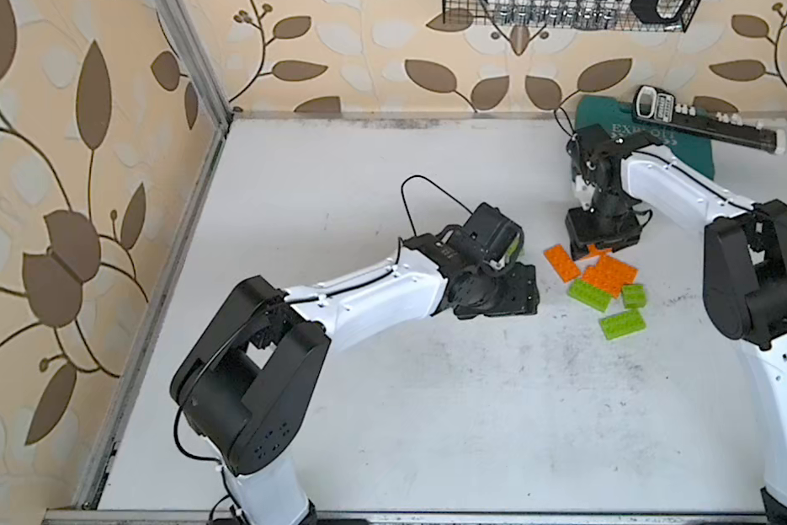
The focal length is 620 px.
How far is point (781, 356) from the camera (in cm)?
63.1
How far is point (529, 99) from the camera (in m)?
1.237
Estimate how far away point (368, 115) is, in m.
1.245
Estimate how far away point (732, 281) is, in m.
0.609
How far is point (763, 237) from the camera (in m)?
0.662
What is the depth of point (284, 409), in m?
0.469
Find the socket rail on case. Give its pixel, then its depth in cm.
(651, 104), 116.0 cm
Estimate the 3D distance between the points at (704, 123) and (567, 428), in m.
0.597
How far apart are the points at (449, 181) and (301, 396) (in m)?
0.394
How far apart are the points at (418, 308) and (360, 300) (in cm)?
8.4
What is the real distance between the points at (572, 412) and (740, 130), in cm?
59.5
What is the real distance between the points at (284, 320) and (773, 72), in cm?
103.7
